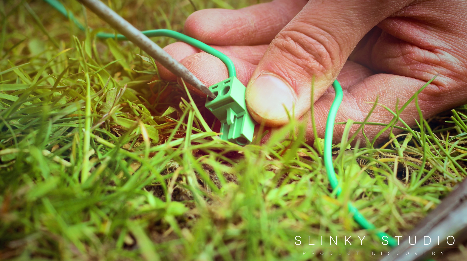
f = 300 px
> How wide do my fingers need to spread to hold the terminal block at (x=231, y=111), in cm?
1.0 cm.
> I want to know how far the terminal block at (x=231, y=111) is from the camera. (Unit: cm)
9.1 cm.
